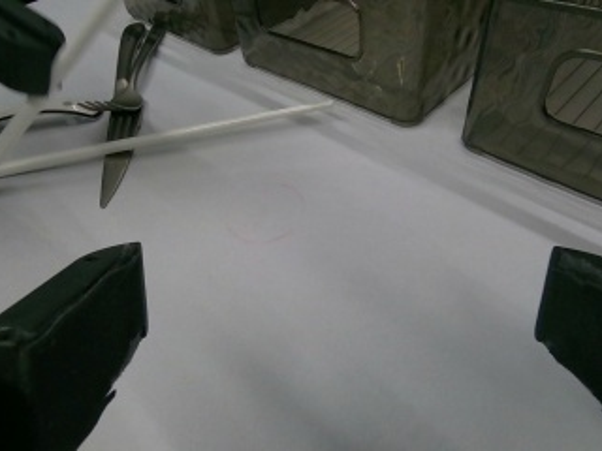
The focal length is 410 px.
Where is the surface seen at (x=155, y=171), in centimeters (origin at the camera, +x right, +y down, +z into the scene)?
(-8.3, -3.1, 23.3)

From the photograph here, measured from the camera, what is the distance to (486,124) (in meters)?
0.195

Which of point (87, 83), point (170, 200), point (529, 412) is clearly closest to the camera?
point (529, 412)

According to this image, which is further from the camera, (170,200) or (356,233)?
(170,200)

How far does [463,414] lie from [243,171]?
0.503ft

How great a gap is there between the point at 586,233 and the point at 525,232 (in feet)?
0.075

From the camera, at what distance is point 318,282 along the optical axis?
171mm

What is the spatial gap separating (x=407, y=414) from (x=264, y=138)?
165mm

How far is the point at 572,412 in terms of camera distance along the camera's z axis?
12.8 cm

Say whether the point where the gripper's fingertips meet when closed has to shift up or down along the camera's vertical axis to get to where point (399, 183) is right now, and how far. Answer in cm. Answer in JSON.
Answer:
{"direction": "up", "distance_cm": 2.9}

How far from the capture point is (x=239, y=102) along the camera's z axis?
26.7cm

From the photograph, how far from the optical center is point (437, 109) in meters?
0.234

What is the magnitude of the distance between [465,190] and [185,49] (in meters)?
0.250

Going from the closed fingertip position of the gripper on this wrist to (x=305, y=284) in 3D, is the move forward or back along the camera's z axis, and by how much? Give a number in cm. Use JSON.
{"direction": "forward", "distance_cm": 5.9}

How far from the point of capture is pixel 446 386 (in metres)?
0.139

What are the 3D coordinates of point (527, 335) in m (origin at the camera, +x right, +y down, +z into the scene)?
(0.081, 0.039, 0.146)

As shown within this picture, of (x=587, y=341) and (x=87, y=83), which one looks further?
(x=87, y=83)

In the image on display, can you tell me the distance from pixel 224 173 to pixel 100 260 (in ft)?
0.503

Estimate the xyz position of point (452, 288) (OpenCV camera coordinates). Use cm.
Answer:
(6.0, 2.5, 16.2)

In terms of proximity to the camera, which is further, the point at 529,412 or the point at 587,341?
the point at 529,412

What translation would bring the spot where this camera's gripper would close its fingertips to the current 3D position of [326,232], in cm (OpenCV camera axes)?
(0.4, -0.6, 7.6)

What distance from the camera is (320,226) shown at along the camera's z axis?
0.191 meters

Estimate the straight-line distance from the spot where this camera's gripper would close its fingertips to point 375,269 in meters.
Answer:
0.065

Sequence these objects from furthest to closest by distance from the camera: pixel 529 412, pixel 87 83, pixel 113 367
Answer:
pixel 87 83 > pixel 529 412 > pixel 113 367

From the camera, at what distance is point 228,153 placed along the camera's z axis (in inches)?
9.25

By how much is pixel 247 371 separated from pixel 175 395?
2.7 centimetres

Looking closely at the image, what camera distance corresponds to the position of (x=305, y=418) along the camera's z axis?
138 millimetres
